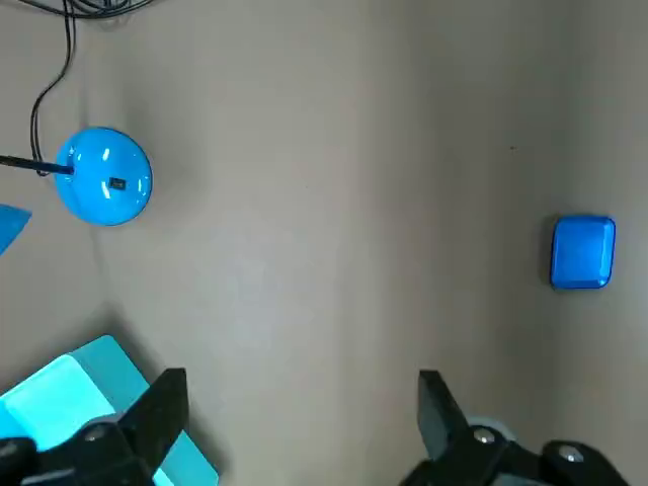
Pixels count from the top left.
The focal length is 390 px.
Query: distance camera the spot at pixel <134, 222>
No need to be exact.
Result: Roughly 23 inches
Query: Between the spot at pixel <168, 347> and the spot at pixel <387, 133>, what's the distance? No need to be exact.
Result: Roughly 18 inches
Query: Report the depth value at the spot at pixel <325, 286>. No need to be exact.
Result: Roughly 24 inches
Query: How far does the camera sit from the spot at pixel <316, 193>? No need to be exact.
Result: Roughly 23 inches
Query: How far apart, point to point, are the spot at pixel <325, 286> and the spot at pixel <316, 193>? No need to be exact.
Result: Roughly 5 inches
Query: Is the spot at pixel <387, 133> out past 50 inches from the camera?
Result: No
